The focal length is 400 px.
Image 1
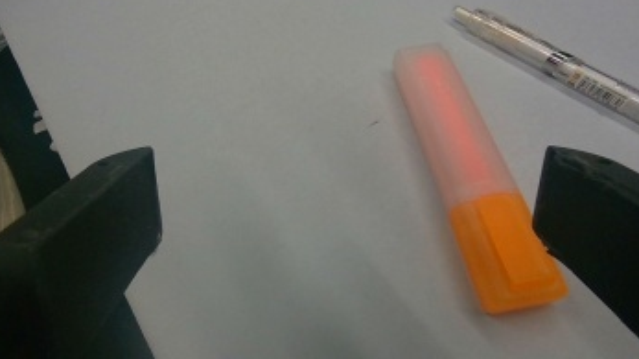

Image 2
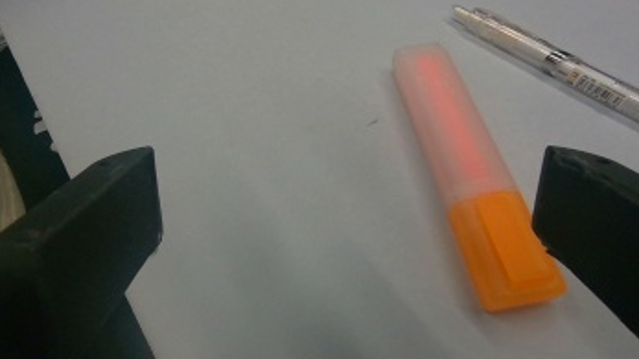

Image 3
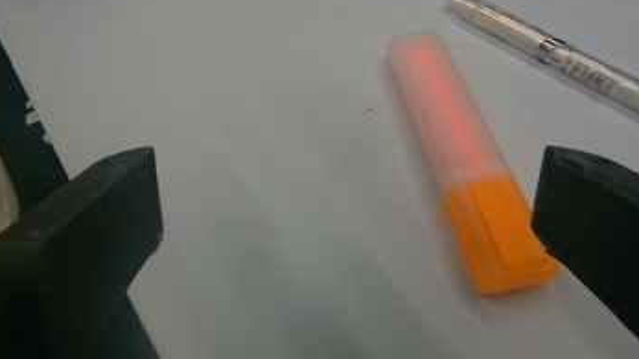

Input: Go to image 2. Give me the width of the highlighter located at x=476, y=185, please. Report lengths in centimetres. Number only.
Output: 2.6
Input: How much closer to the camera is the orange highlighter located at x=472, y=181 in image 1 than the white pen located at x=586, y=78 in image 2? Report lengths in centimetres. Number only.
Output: 3.2
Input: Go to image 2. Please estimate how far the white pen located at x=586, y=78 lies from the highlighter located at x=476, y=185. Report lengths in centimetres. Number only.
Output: 8.5
